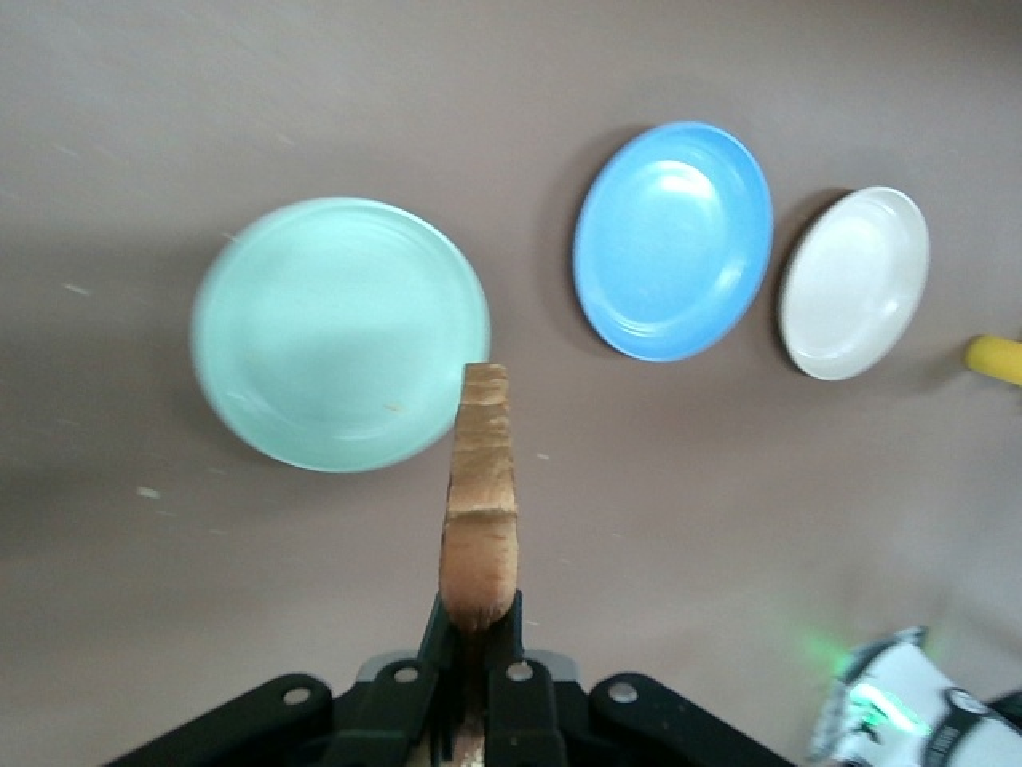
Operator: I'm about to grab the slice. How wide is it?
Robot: 1.5 cm
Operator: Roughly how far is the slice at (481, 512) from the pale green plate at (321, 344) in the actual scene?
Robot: 35.1 cm
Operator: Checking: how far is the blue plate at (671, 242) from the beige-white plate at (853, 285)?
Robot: 25.4 cm
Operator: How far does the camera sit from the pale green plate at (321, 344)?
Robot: 44.7 cm
